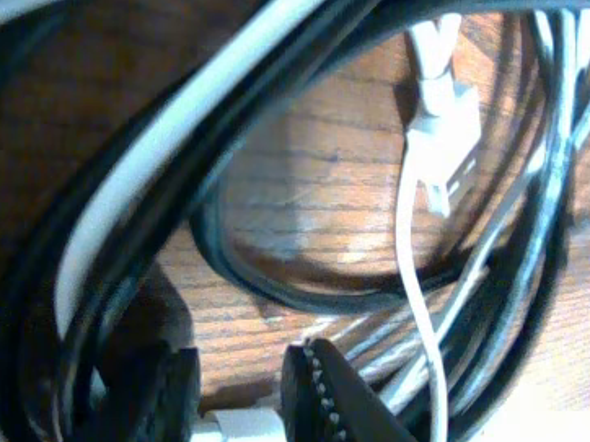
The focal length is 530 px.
Input: Where is the white plug at (240, 433) relative to my fingertips, in my own frame? No need to be exact.
Output: 0 centimetres to the right, 2 centimetres down and 0 centimetres forward.
